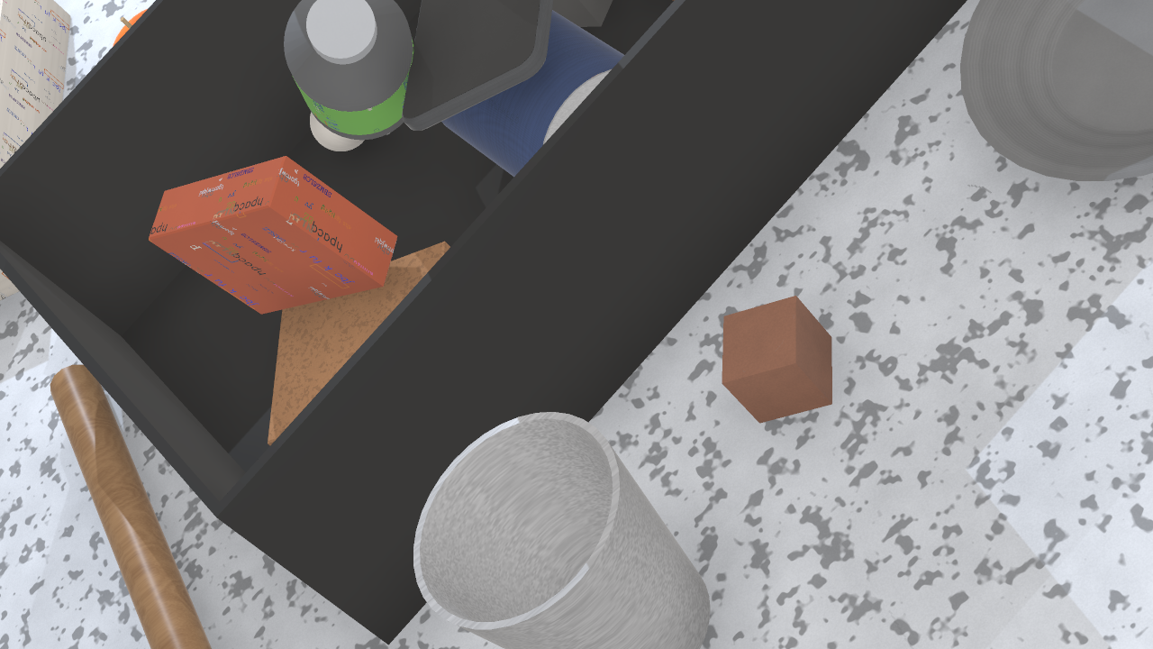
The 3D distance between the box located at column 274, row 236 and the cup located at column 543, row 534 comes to 206 mm.
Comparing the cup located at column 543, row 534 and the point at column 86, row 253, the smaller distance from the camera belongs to the cup located at column 543, row 534.
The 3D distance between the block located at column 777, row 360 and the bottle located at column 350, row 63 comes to 243 mm.
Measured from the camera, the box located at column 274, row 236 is 1045 mm away.
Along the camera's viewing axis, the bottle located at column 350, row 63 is 1030 mm out.
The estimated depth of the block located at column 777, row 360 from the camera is 930 mm.
